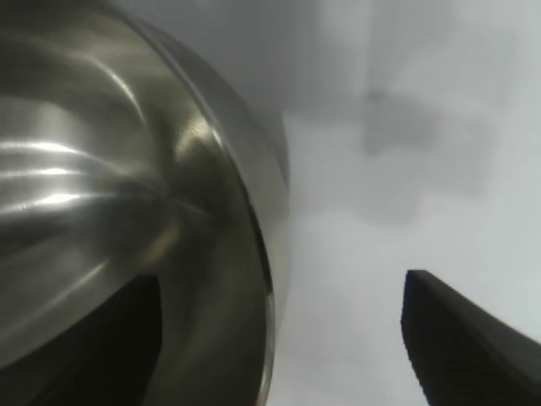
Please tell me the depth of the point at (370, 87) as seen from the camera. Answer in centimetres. Somewhere near 18.3 centimetres.
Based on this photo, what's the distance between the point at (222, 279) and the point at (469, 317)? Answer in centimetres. About 15.3 centimetres.
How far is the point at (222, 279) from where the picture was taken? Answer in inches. Close to 8.9 inches.
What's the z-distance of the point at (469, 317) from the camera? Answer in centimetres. It's about 9.1 centimetres away.
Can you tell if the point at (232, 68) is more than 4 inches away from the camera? Yes.
